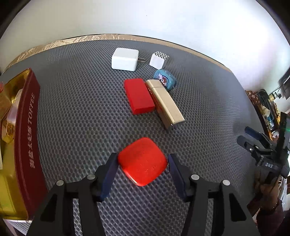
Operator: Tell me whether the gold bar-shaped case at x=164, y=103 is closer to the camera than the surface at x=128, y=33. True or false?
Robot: true
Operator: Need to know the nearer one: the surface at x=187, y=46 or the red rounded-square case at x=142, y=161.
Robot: the red rounded-square case at x=142, y=161
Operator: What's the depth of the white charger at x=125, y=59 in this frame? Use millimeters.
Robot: 186 mm
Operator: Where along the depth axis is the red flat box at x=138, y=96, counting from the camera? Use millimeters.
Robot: 169 mm
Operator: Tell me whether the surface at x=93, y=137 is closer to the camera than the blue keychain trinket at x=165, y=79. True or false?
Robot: true
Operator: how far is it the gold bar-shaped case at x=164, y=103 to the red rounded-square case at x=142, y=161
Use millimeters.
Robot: 97 mm
